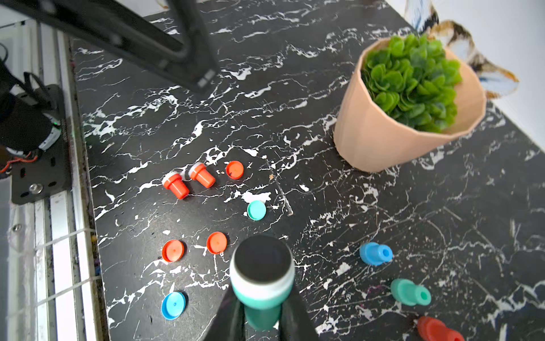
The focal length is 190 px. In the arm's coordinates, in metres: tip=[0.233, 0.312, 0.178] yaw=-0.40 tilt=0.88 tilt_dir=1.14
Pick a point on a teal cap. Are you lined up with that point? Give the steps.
Teal cap: pixel (256, 210)
Going straight down, the gripper lands at: (265, 281)
Error right in the image ≈ -0.007 m
Error up in the image ≈ 0.071 m
Image right, in the arm's axes = (cos(yaw), sin(yaw)) = (cos(-0.40), sin(-0.40)) = (0.921, -0.389)
Image up, in the arm's axes = (-sin(yaw), cos(yaw)) = (0.389, 0.921)
Move = error right * image right + error up * image up = -0.007 * (0.921, -0.389) + 0.071 * (0.389, 0.921) = (0.021, 0.068) m
Goal = tip + move = (0.233, 0.312) + (0.021, 0.068) = (0.254, 0.380) m
Length of the move = sqrt(0.021^2 + 0.068^2) = 0.071 m
Lined up (within 0.02 m)? 0.071 >= 0.02, so no
